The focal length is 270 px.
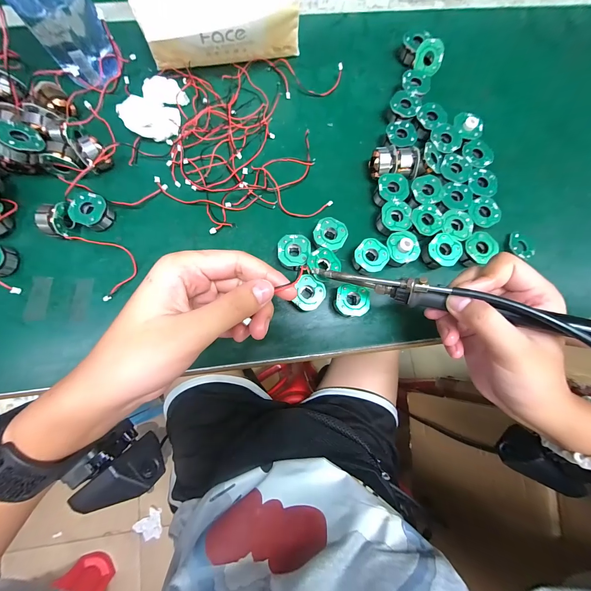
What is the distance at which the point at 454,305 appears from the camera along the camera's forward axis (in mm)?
177

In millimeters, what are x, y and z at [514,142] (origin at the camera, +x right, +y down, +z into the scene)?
(249, -174, 302)

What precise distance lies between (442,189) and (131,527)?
1.277 meters

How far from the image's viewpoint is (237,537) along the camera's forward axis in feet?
0.843

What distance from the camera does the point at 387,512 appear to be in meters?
0.266

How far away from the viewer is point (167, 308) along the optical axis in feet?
0.453

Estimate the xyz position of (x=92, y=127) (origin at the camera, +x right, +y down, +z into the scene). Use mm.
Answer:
(-215, -178, 281)

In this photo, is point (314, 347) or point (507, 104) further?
point (507, 104)

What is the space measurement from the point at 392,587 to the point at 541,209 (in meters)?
0.386

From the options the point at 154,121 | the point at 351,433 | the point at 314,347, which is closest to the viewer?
the point at 314,347

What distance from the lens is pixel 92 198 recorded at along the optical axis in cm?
24.5

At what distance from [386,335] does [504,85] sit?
1.108 feet

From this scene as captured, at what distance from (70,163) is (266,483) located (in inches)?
15.01

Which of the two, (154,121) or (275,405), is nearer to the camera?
(154,121)

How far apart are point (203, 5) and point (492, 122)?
32.8 cm

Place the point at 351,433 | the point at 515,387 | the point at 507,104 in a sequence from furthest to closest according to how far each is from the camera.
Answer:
the point at 351,433, the point at 507,104, the point at 515,387

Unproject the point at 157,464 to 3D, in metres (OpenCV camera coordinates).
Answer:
(-0.093, 0.114, 0.180)

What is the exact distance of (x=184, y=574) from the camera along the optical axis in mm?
235

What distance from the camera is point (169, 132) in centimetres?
28.0

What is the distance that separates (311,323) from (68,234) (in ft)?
0.799

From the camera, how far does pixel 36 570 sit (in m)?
0.849

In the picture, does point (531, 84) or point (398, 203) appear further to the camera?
point (531, 84)

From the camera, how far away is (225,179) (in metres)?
0.275
